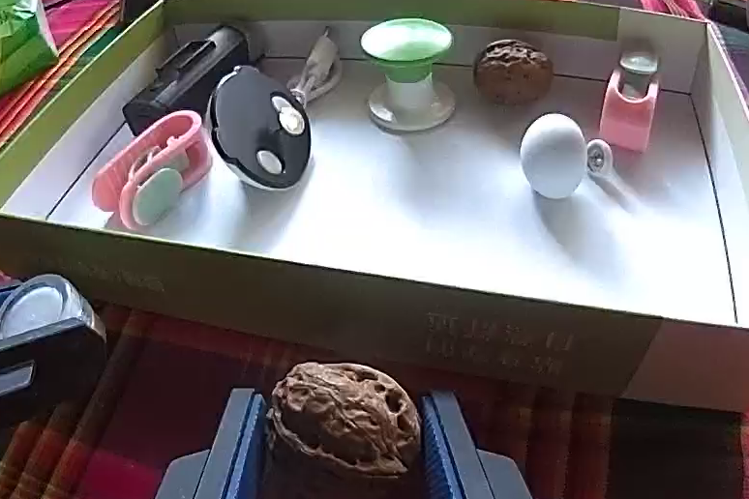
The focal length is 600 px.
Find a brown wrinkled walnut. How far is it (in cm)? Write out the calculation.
Location: (342, 422)
Opposite edges: (287, 374), (396, 482)
Size in pixels = √((396 - 287)² + (482 - 374)²) = 153 px
Actual size ≈ 2.9 cm
Depth = focal length · actual size / size in pixels = 600 · 2.9 / 153 = 11.4 cm
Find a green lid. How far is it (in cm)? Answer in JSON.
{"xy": [401, 46], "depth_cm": 19.8}
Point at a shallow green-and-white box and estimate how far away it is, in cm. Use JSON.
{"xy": [417, 248], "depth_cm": 17.6}
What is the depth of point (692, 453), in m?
0.121
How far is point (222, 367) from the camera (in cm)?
15.9
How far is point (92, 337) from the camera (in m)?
0.130
